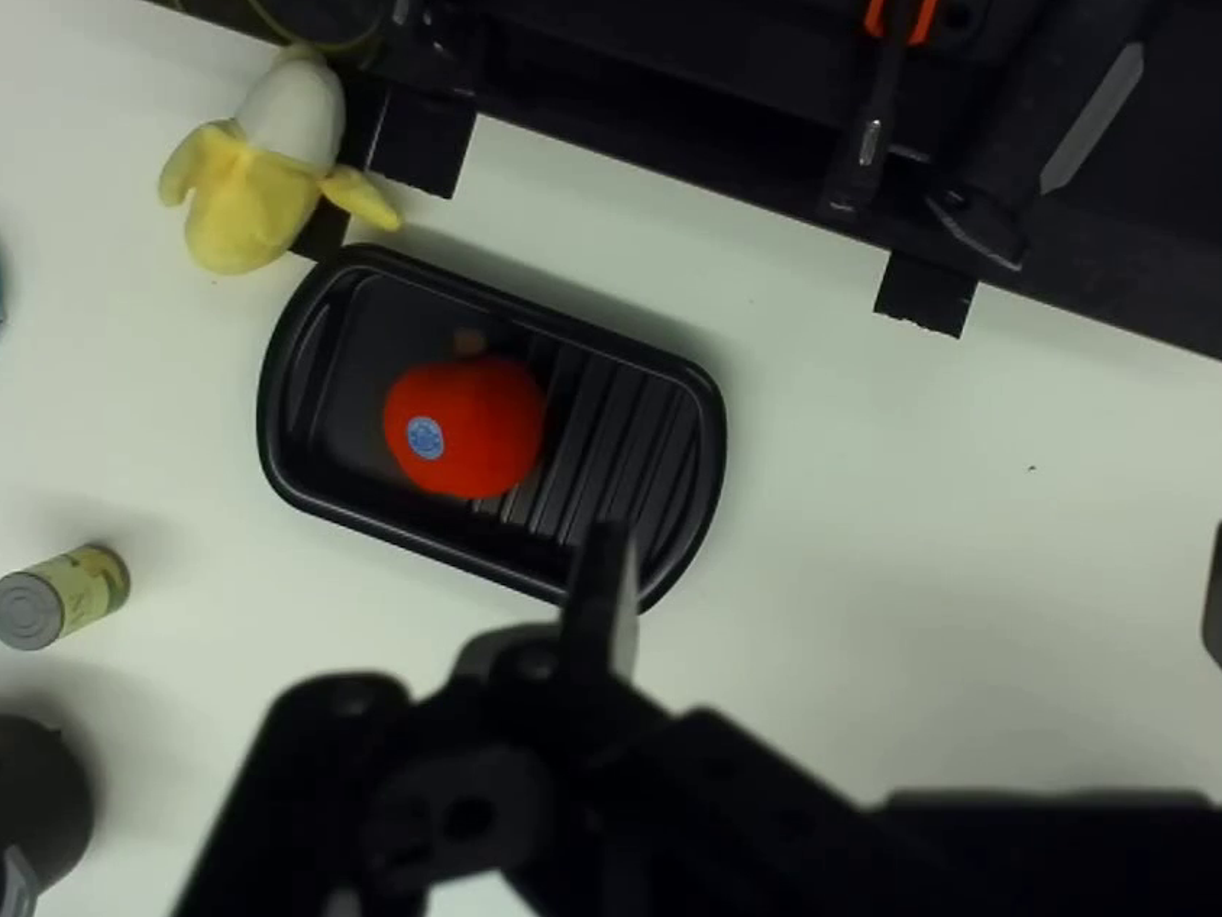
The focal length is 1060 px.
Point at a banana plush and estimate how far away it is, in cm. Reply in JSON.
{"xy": [255, 167], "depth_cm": 54.4}
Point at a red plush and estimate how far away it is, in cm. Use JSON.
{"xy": [461, 416], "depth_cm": 52.2}
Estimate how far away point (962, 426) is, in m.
0.587
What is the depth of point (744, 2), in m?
0.486
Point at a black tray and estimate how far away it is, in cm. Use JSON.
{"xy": [634, 435], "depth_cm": 58.6}
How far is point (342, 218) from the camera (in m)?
0.587
